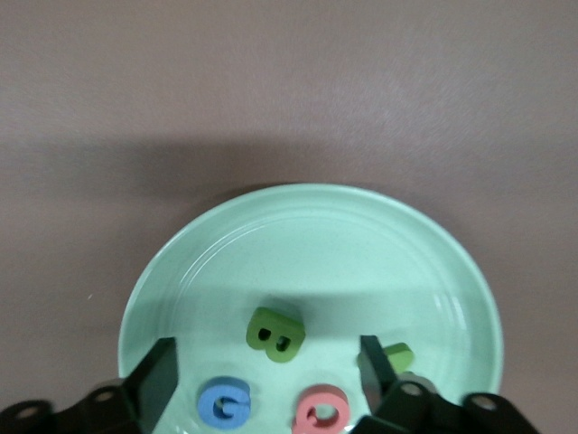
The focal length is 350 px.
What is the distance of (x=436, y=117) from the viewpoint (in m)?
0.177

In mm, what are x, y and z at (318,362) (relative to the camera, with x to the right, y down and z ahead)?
(16, 83, 203)

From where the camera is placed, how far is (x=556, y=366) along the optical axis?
0.678 ft

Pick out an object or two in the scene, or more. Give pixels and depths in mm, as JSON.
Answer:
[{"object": "mint plate", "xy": [307, 227], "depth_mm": 183}]

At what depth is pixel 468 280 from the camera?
17.5cm

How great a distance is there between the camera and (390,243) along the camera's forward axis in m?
0.184

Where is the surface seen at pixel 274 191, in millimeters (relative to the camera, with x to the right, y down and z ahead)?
(-8, -12, 161)

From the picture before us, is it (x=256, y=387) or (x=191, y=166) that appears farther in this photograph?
(x=256, y=387)

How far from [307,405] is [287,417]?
0.019 meters

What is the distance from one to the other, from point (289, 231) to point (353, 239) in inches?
1.34

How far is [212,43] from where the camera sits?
0.560 feet

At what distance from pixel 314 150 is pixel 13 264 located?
0.592 feet

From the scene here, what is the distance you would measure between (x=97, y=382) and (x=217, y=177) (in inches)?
5.81

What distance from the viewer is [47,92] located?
0.577ft

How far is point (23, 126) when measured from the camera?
7.07 inches

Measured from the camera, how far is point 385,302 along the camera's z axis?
194 mm

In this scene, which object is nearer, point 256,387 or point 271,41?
point 271,41
